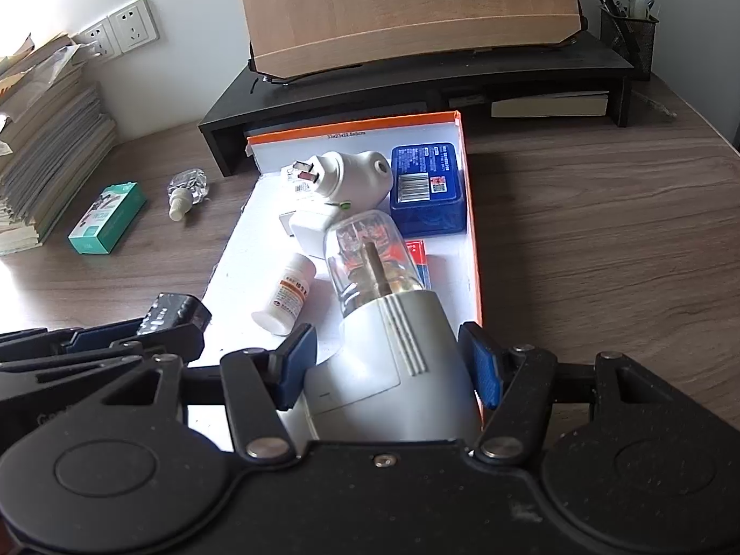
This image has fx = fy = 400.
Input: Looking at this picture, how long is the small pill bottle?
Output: About 6.2 cm.
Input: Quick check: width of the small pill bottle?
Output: About 2.4 cm.
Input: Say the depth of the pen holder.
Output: About 43.6 cm.
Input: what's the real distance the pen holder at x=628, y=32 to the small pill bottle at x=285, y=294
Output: About 55.3 cm.
